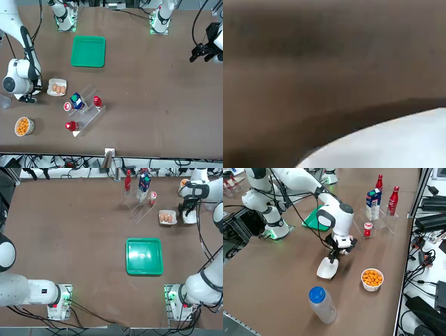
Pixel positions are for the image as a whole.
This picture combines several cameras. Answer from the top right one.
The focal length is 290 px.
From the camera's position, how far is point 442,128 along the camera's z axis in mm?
208

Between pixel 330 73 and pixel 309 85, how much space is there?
1.6 cm

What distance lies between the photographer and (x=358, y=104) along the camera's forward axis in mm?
198

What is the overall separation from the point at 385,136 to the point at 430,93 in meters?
0.043

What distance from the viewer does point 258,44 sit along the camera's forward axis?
17.5 cm

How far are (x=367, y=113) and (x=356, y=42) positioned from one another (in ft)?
0.159

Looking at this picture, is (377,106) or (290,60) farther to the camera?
(377,106)

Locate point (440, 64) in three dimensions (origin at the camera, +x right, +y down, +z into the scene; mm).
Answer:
(71, -13, 204)

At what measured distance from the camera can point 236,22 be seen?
170mm

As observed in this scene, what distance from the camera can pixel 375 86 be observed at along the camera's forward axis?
0.198 metres

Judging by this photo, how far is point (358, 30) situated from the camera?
18.7 centimetres

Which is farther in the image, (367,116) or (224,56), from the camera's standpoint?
(367,116)

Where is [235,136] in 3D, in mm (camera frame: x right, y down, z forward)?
(-65, 34, 185)

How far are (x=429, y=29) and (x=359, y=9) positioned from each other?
0.049 m

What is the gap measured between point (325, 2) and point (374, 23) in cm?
3.3

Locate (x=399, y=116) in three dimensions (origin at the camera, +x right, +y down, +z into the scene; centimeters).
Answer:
(4.6, 2.3, 20.7)

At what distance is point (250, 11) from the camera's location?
0.560ft

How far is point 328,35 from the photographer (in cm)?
18.3

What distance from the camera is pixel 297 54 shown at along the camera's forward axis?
18.2cm
